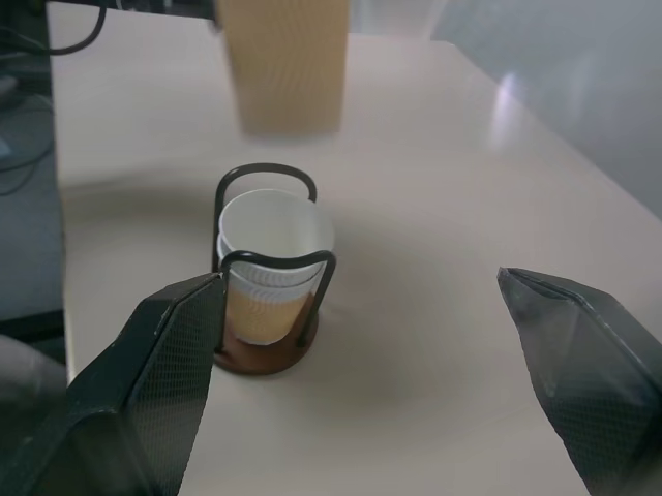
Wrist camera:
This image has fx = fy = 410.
> Do you think the spot at (310, 316) or the spot at (629, 440) is closer to the camera?
The spot at (629, 440)
> Do you think the spot at (588, 312) or the spot at (266, 341) is closer to the camera?
The spot at (588, 312)
> Do you think the spot at (232, 250) or the spot at (648, 340) is closer to the camera?
The spot at (648, 340)
> What's the length of the vector from the spot at (588, 312) to the spot at (637, 423)?
1.8 cm
> Give me the depth of the spot at (637, 423).
6.0 cm
> How far is it from the spot at (310, 316) over to the spot at (629, 440)?
25.1 cm
